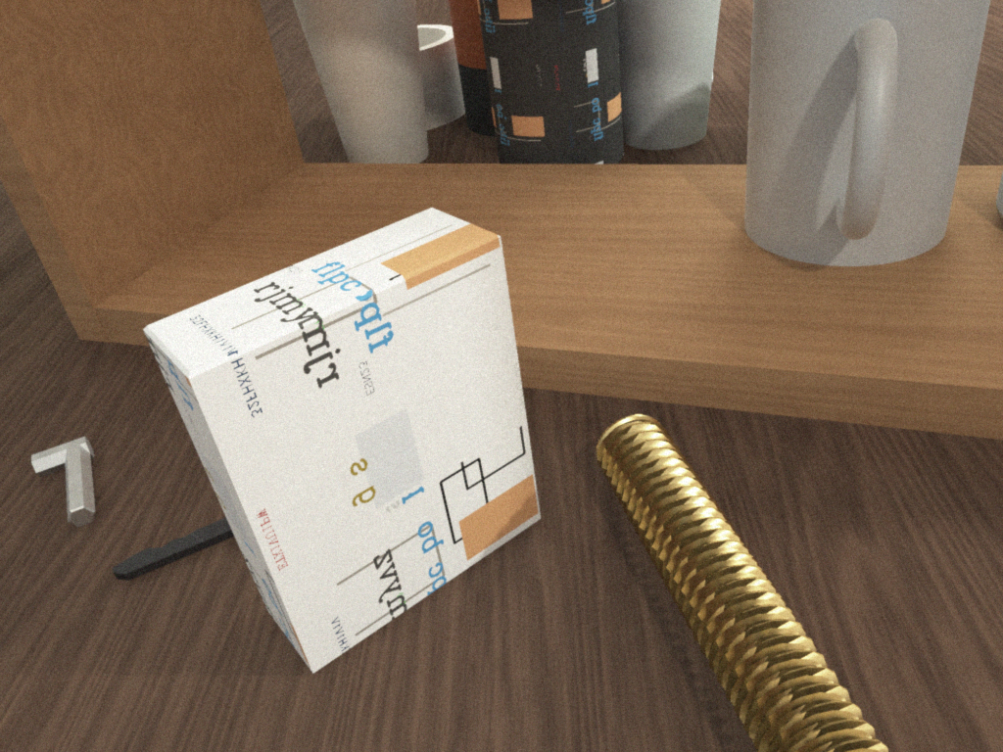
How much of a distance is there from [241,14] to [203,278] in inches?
5.64

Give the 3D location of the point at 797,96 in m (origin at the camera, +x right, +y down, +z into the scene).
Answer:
(0.093, -0.088, 0.254)

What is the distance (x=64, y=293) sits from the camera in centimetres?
32.7

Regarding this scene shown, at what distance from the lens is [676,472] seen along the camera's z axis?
192 millimetres

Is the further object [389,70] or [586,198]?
[389,70]

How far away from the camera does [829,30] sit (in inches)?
9.36

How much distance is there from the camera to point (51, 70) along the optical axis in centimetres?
29.8

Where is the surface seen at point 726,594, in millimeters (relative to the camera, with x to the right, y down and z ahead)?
(45, 43, 160)

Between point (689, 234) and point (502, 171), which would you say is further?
point (502, 171)

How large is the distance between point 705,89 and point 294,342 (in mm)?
342

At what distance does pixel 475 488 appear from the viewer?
0.196 metres

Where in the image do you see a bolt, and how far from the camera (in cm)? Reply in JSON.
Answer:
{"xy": [729, 599], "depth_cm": 16.0}

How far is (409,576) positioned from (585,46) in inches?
10.79

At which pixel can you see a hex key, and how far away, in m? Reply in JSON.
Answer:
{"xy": [75, 476], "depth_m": 0.250}

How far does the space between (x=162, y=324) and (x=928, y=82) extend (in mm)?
223

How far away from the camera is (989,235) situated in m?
0.279

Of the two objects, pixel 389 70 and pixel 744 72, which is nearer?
pixel 389 70

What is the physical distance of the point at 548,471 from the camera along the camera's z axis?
0.765 ft

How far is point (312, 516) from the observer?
0.168 metres
